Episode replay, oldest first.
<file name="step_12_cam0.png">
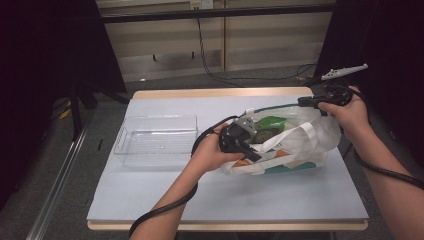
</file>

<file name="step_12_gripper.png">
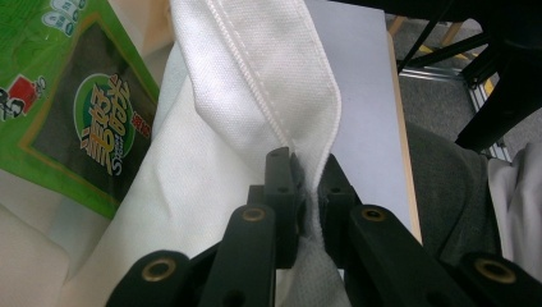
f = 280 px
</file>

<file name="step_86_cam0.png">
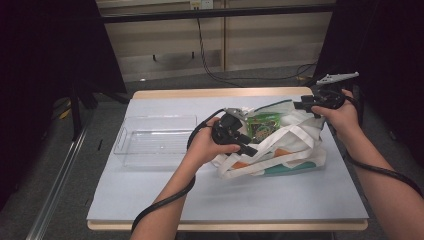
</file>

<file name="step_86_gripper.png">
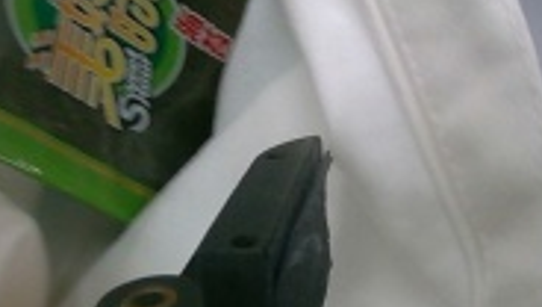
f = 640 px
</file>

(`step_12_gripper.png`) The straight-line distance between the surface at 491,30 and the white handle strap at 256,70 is 15.8 in.
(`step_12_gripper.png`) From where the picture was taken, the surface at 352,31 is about 13.2 in away.
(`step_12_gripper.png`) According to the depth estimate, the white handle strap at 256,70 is 5.1 in from the camera.
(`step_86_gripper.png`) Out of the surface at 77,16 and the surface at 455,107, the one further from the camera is the surface at 77,16.
